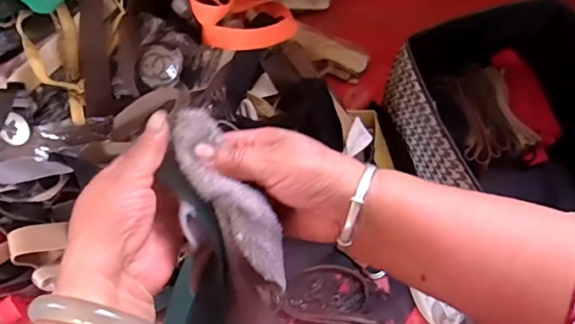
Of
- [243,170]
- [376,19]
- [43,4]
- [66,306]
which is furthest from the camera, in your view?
[376,19]

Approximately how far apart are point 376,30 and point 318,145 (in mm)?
881

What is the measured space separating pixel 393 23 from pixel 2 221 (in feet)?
2.86

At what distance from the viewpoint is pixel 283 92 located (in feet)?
2.58

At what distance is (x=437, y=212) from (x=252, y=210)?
0.384 ft

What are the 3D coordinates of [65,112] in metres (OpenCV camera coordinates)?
(-0.328, -0.073, 0.747)

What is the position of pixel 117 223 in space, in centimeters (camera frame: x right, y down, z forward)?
(-9.9, 3.6, 29.4)

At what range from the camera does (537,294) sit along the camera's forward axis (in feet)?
0.97

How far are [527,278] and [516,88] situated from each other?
721mm

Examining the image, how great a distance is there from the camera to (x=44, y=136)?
0.73 metres

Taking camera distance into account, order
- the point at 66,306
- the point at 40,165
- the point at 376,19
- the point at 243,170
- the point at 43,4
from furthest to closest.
the point at 376,19 > the point at 43,4 > the point at 40,165 > the point at 243,170 > the point at 66,306

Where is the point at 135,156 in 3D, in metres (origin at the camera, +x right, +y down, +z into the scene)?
(-0.097, -0.004, 0.322)

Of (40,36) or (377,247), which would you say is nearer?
(377,247)

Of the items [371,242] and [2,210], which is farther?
[2,210]

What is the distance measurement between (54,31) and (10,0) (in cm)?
7.0

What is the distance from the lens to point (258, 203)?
12.54 inches

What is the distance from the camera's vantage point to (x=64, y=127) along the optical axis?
29.21 inches

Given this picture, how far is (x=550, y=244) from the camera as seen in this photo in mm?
303

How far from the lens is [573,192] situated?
0.93m

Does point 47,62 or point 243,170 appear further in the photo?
point 47,62

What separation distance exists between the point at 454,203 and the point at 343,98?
65.6 centimetres

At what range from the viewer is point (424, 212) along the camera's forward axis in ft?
1.04

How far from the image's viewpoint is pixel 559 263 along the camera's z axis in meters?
0.30
